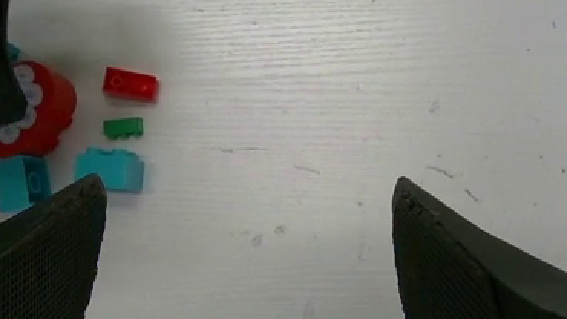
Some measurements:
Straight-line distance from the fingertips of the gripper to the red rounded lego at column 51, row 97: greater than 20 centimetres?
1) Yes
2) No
1
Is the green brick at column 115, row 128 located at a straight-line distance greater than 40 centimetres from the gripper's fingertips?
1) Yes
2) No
2
